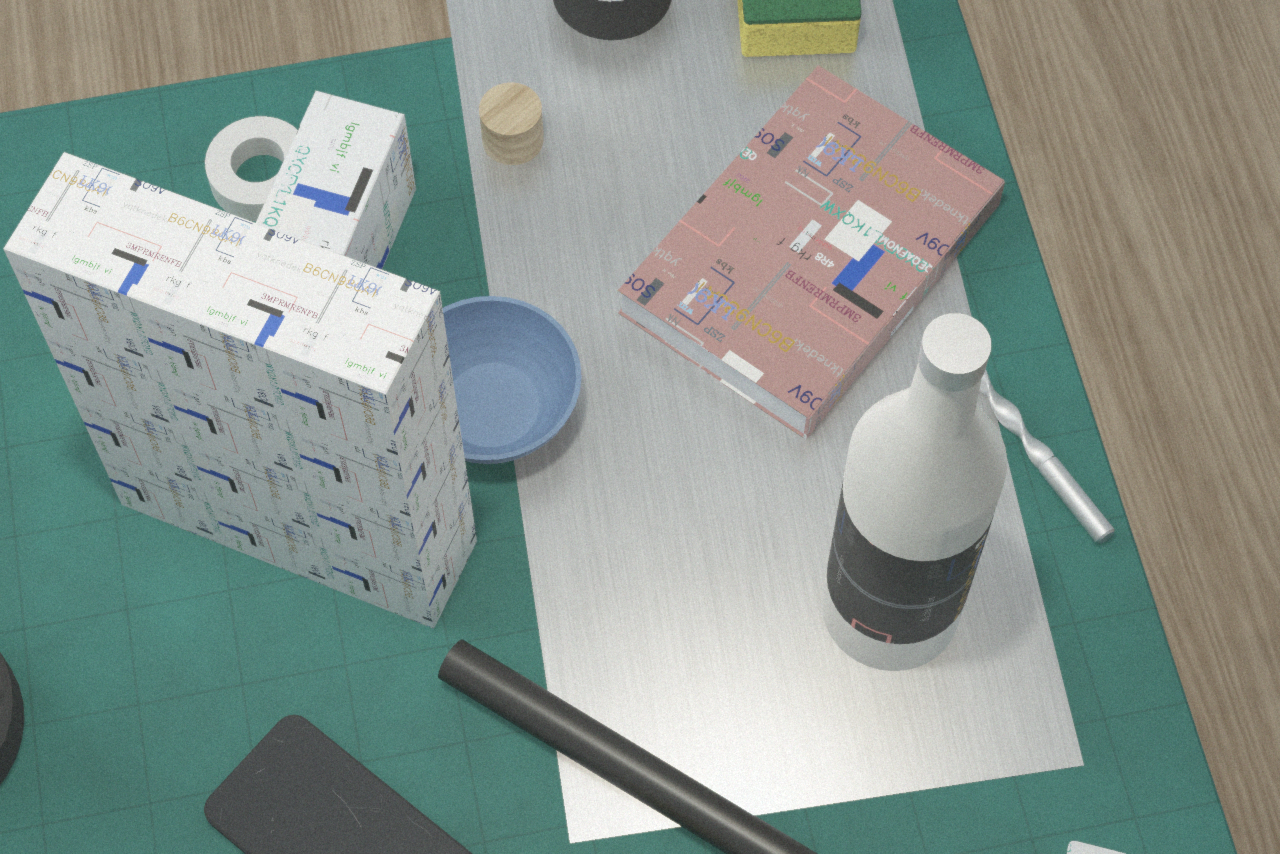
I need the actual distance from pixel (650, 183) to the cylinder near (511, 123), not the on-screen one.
0.09 m
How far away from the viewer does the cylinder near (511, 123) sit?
1.41 m
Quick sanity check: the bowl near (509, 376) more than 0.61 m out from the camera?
yes
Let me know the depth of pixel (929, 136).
1.41 m
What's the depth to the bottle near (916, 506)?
1.11 m
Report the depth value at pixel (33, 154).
1.44 m
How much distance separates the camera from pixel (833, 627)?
1.28 m
